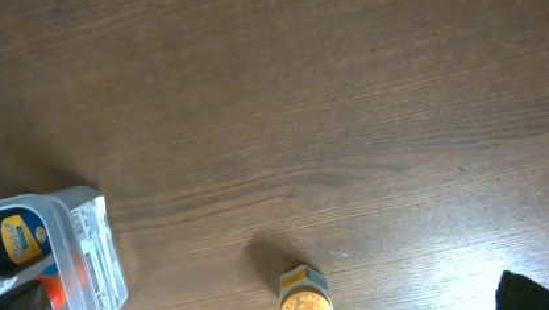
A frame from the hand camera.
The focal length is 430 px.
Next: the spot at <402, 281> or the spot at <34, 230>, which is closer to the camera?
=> The spot at <34, 230>
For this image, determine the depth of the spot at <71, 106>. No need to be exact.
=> 354 millimeters
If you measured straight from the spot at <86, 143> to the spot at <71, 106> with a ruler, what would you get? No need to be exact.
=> 33 millimeters
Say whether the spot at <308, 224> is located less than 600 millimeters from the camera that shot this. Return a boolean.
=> True
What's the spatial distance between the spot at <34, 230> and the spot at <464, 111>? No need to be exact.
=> 346 millimeters
